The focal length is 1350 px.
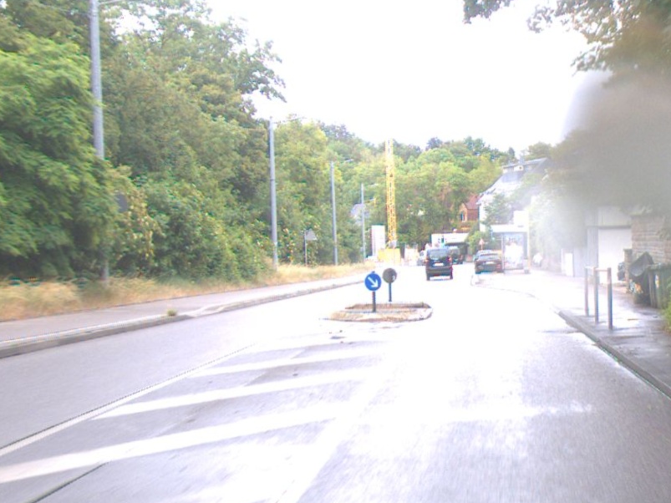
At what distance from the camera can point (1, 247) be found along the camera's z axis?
33.2 m

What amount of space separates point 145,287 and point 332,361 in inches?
1017

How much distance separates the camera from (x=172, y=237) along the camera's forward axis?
5179 centimetres

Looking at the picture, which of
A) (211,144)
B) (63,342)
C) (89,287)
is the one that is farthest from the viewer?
(211,144)

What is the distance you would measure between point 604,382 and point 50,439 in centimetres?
689

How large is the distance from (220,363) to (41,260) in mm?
17497

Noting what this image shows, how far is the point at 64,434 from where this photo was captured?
1171cm

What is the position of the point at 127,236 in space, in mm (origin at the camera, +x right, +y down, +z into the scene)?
(-6165, -445, 41829)

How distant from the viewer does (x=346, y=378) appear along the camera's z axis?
1657 centimetres

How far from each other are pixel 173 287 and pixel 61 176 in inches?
487

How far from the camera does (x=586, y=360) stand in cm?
1904

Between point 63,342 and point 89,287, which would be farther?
point 89,287

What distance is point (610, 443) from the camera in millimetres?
10750

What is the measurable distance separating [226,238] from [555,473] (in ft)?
161

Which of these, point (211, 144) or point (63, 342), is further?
point (211, 144)

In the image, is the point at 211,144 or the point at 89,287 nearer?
the point at 89,287

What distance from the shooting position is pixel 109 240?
39723 mm

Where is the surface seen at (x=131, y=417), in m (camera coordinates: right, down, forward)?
(-1.88, 1.48, 13.00)

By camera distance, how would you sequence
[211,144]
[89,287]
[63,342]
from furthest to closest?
[211,144] → [89,287] → [63,342]

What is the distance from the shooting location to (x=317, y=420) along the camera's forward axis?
12709mm

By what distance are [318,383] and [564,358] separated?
4.69 metres

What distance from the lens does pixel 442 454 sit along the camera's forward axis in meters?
10.3

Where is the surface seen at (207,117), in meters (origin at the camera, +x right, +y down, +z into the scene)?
(-6.93, -7.01, 75.96)
